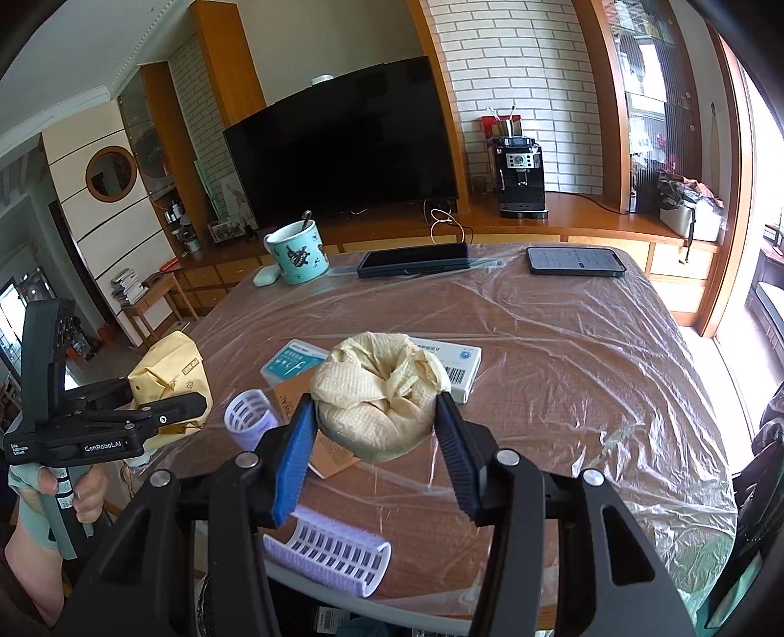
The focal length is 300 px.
Question: Would the crumpled cream paper towel ball need a longer hook than the phone to pull it in to the camera?
Answer: No.

Question: If a scanner read this picture from top to bottom, which of the crumpled cream paper towel ball or the dark tablet would get scanned last?
Answer: The crumpled cream paper towel ball.

Question: If the crumpled cream paper towel ball were put where the dark tablet is and the dark tablet where the crumpled cream paper towel ball is, would the dark tablet be moving away from the camera?
Answer: No.

Question: From the camera's viewpoint, on which side of the crumpled cream paper towel ball is the phone located: left or right?
Answer: Right.

Question: Rotate this image 180 degrees: would the crumpled cream paper towel ball then appear higher than the phone?
Answer: Yes.

Question: Does moving the turquoise mug rightward, as the camera sees it, eat into the gap between it and the phone?
Answer: Yes.

